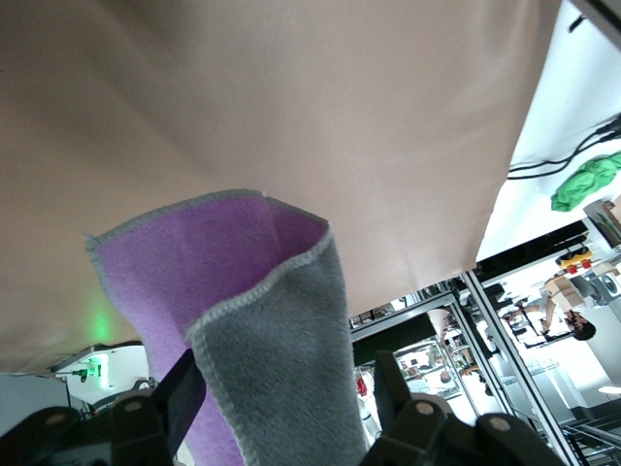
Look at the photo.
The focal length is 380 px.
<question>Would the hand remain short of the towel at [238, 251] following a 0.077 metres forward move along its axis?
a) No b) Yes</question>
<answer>a) No</answer>
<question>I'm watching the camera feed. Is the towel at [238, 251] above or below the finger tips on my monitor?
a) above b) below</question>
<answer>a) above</answer>
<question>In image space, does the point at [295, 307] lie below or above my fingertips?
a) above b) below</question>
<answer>a) above</answer>
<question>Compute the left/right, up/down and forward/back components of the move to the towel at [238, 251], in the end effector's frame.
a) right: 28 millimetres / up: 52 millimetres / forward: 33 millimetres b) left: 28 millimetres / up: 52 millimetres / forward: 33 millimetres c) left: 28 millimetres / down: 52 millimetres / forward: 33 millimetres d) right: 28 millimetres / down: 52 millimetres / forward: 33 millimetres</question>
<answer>b) left: 28 millimetres / up: 52 millimetres / forward: 33 millimetres</answer>
